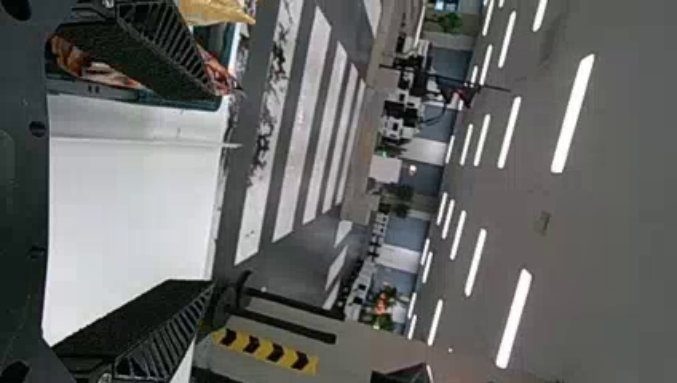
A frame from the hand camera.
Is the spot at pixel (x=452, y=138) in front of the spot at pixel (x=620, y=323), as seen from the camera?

No

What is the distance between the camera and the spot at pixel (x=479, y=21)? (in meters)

13.6 meters

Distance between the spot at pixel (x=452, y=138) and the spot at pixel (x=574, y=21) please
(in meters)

10.4 meters

